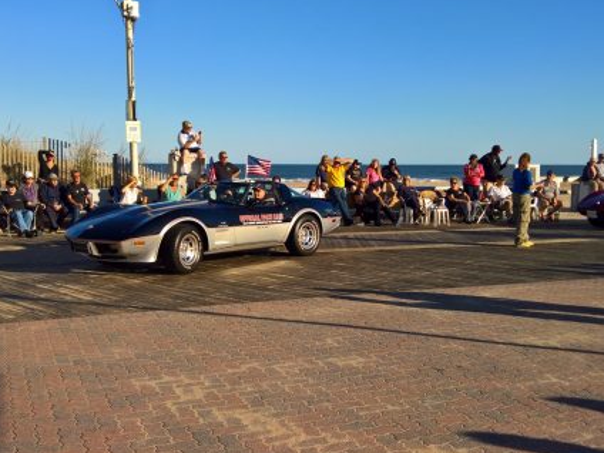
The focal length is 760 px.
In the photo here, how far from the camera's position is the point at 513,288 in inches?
379

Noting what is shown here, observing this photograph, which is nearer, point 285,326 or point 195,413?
point 195,413

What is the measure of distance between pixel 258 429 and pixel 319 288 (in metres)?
5.10

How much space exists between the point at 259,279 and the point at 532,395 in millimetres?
5609

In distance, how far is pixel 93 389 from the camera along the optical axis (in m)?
5.43

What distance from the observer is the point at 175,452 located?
426 cm

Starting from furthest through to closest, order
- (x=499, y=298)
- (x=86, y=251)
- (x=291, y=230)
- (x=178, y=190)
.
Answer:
(x=178, y=190)
(x=291, y=230)
(x=86, y=251)
(x=499, y=298)

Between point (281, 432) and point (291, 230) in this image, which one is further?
point (291, 230)

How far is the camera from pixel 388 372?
5.84m

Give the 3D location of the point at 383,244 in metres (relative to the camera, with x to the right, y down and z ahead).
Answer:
(1.59, 0.35, 14.74)

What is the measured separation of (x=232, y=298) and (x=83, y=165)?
14.0m

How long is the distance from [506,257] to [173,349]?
7.87 meters

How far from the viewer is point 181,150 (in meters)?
19.3

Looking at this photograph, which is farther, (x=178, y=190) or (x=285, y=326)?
(x=178, y=190)

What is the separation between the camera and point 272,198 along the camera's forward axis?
12532 millimetres

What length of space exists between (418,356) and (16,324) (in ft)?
13.2

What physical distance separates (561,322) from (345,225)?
11479 mm

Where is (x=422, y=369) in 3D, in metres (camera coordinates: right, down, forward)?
(0.94, 1.12, 5.91)

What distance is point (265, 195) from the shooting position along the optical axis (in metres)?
12.4

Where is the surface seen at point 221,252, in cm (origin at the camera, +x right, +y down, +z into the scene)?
(-123, 40, 1157)

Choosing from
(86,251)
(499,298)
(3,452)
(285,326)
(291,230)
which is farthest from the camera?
(291,230)

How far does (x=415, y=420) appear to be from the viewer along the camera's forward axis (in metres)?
4.77

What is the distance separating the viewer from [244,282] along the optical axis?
401 inches
